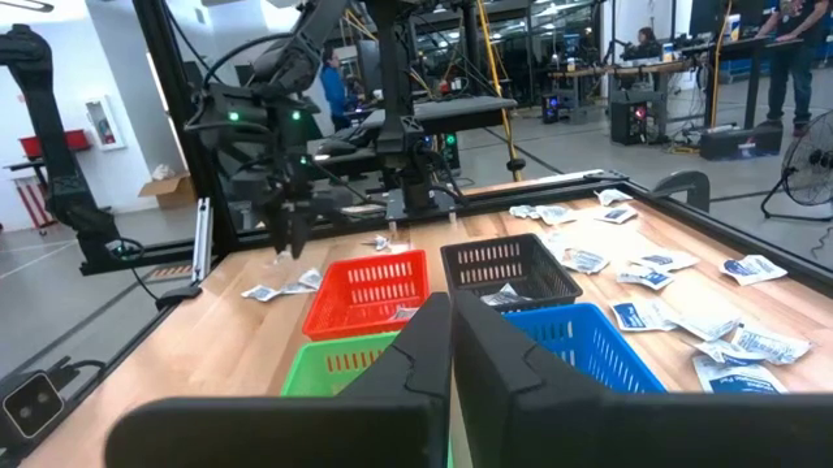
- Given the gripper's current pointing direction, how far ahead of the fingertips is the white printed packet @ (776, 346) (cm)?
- 18.7cm.
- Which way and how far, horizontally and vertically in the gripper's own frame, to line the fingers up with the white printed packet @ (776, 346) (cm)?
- Move the gripper 27.9cm right and 14.5cm down.
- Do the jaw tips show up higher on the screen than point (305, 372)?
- Yes.
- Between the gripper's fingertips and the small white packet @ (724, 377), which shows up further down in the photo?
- The small white packet @ (724, 377) is further down in the photo.
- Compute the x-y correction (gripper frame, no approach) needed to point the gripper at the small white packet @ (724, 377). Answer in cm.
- Move 22.0cm right and 15.3cm down.
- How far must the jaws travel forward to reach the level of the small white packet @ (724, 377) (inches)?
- It's 6.3in.
